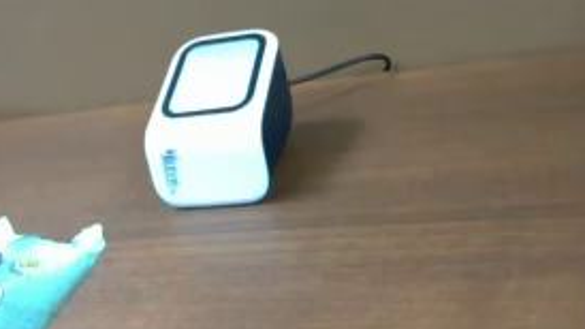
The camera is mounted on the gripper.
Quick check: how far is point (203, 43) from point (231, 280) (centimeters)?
21.0
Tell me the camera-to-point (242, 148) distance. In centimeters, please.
47.0
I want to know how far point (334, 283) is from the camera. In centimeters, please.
40.0
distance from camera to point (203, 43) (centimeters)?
55.0
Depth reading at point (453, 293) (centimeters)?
36.9
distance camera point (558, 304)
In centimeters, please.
34.3
